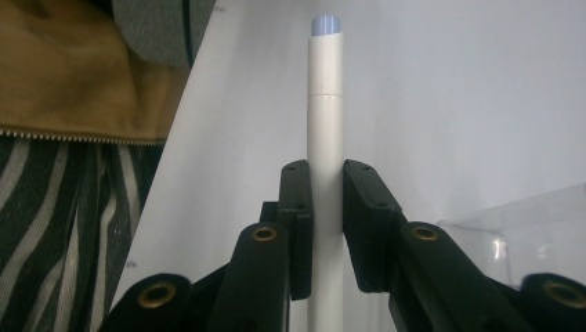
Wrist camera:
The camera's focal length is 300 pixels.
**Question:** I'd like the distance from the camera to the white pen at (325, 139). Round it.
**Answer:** Roughly 9 centimeters

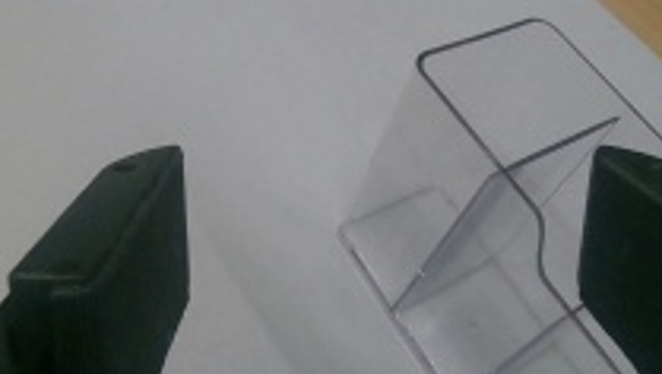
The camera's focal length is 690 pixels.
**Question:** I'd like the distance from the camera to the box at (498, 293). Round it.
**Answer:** Roughly 21 centimeters

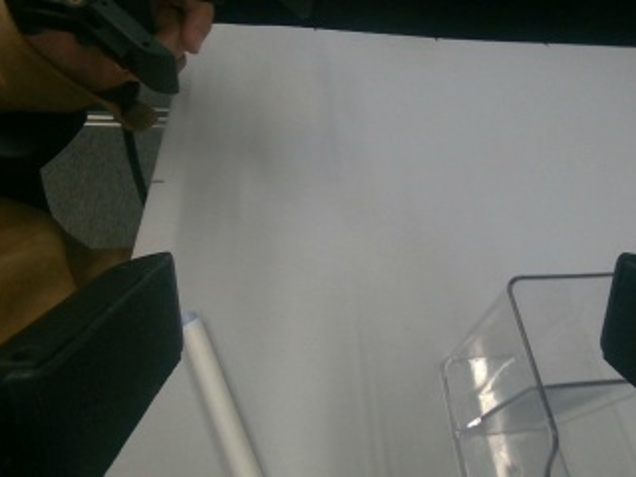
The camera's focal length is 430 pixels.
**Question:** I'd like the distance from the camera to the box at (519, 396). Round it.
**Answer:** Roughly 17 centimeters

